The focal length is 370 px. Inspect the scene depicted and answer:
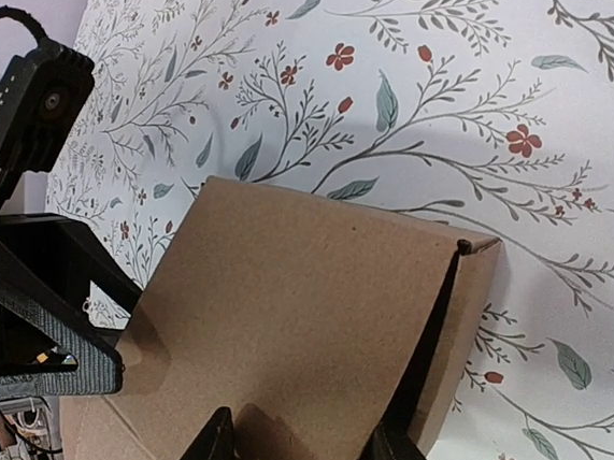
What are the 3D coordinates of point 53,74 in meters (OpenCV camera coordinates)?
(-0.095, -0.059, 0.107)

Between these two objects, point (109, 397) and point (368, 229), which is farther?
point (109, 397)

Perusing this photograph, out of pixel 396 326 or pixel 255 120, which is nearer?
pixel 396 326

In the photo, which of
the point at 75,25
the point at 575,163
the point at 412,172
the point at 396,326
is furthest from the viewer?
the point at 75,25

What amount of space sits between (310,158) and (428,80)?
0.07m

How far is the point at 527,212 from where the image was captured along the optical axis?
0.13 m

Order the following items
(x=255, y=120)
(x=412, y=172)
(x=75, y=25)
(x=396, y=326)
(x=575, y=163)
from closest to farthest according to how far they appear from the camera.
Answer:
(x=396, y=326), (x=575, y=163), (x=412, y=172), (x=255, y=120), (x=75, y=25)

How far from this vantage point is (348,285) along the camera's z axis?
9.6 centimetres

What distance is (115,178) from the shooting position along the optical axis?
0.34 meters

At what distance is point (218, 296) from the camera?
0.380ft

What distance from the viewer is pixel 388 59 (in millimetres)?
167

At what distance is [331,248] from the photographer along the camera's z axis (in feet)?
0.34

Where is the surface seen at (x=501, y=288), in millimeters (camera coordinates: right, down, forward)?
(80, 24, 136)

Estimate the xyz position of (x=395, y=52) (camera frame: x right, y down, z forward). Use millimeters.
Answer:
(44, -89, 165)

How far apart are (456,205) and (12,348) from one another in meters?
0.21

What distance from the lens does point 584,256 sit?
0.380ft

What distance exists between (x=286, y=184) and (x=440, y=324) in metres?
0.14

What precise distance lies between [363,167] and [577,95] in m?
0.11

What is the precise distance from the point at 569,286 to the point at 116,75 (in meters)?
0.45

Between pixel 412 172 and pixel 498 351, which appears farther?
pixel 412 172

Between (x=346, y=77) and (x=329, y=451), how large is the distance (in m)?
0.17

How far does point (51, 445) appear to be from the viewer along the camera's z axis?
2.077ft

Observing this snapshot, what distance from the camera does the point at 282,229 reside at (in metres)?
0.11
